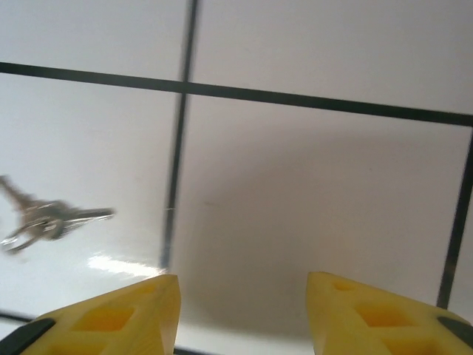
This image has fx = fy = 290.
(1) how do i move the hand so it points straight at the key @ (55, 218), left/right and up/down
In centimeters, please.
Solution: 7 cm left and 1 cm up
(2) How far is the white tiles @ (318, 185) laterally from where the fingertips are? In centimeters, please.
Solution: 3 cm right
(3) In the image, to point at the white tiles @ (318, 185), up or down for the end effector?
Solution: Up
(4) How much approach distance remains between the fingertips and the key @ (55, 218)? In centimeters, please.
Solution: 3 cm
